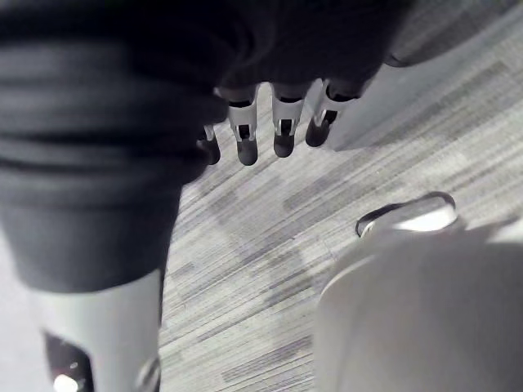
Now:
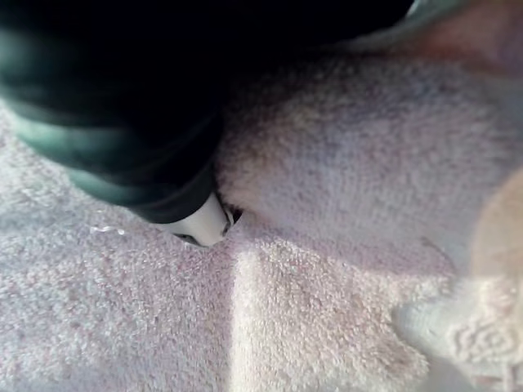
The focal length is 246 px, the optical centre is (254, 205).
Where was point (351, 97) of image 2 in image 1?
out of view
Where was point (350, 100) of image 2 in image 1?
out of view
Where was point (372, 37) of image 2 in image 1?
out of view
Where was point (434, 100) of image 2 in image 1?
out of view
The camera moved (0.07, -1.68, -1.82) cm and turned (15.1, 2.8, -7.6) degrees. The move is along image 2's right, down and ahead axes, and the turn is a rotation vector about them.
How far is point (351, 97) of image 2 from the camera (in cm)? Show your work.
Match in image 1: out of view, so can't triangulate
Estimated depth ~ 8.1 cm
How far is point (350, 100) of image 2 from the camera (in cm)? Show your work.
Match in image 1: out of view, so can't triangulate
Estimated depth ~ 8.1 cm
